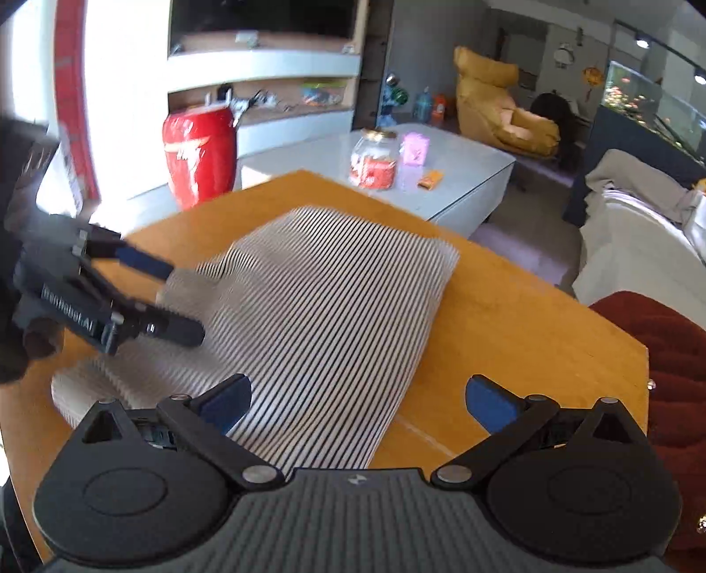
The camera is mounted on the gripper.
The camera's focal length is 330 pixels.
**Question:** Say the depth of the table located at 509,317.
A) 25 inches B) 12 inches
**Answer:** B

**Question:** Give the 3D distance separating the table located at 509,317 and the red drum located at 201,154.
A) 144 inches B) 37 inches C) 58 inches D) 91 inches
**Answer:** B

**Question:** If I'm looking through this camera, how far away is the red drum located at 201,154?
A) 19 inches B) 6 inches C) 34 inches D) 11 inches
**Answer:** C

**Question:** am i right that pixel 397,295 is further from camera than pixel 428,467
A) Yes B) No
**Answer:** A

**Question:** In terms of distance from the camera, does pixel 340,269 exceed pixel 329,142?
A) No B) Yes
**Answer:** A

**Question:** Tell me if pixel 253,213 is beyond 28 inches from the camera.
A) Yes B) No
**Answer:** B

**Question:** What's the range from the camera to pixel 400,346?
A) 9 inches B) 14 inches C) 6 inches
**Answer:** A

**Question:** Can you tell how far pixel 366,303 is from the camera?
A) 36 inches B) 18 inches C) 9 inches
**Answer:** C

